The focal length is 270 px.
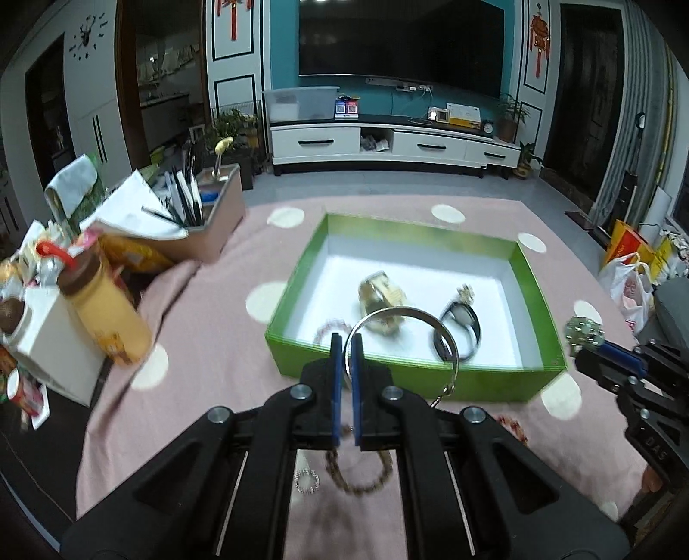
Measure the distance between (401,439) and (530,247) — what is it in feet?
1.727

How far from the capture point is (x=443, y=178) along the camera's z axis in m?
1.829

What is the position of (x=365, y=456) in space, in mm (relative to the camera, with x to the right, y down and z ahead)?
(19, 161, 190)

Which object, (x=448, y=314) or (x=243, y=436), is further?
(x=448, y=314)

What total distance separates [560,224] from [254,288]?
2098 millimetres

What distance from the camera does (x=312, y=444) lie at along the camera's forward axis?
6.5 centimetres

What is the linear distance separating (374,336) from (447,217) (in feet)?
1.071

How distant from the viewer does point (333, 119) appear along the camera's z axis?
61.32 inches

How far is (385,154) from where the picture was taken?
1.737 m

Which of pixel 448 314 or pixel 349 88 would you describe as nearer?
pixel 448 314

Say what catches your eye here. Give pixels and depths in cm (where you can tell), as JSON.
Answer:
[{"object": "black watch", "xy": [459, 332], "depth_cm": 28.9}, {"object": "gold watch", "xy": [383, 302]}, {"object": "pen-filled organizer", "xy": [207, 224], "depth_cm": 34.4}, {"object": "plastic bag", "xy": [629, 289]}, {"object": "silver bangle", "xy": [405, 311]}, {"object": "yellow bottle", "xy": [108, 315]}]

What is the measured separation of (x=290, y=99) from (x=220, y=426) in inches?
71.62

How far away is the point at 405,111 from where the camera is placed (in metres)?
1.798

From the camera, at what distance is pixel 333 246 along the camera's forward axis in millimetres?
381

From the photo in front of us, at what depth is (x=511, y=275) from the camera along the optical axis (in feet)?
1.050

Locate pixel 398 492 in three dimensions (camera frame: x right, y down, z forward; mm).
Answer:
(46, 186, 163)

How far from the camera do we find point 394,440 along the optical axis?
6.4 centimetres

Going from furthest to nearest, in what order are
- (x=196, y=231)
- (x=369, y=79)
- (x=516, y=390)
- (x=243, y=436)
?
(x=369, y=79) > (x=196, y=231) > (x=516, y=390) > (x=243, y=436)
